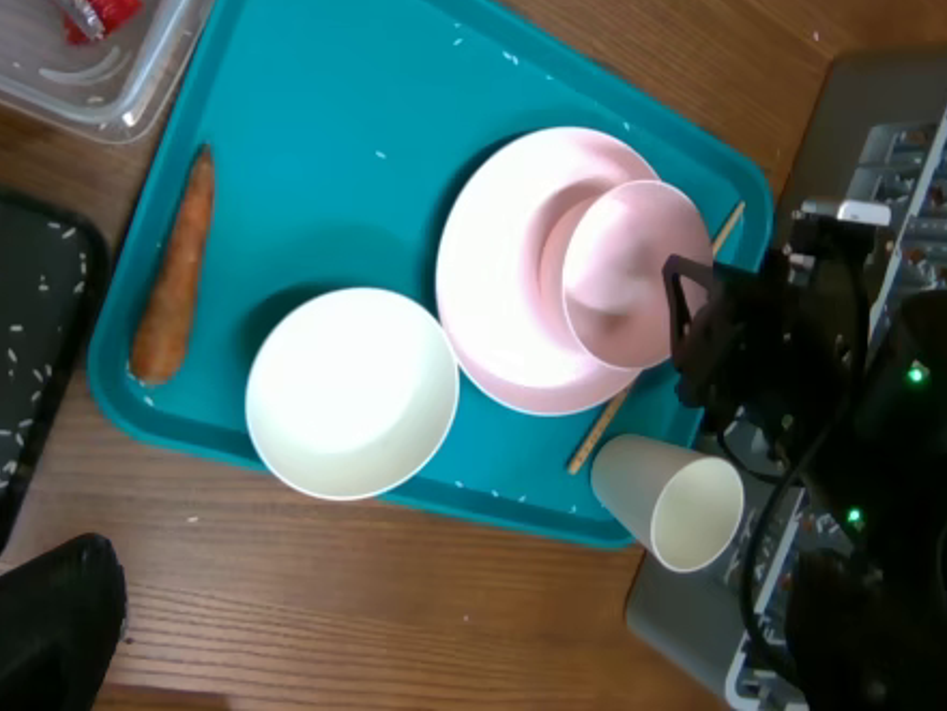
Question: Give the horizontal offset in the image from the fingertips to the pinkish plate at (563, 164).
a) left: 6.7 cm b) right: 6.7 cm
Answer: b

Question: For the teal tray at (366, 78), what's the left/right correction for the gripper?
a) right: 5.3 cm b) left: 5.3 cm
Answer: b

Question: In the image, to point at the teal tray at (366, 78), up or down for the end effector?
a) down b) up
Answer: b

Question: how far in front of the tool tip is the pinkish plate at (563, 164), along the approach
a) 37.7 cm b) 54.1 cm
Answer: a

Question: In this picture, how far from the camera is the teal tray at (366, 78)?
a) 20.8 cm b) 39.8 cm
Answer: b

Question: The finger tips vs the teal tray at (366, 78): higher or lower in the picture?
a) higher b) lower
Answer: b

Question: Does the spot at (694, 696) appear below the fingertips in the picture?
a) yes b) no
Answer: a

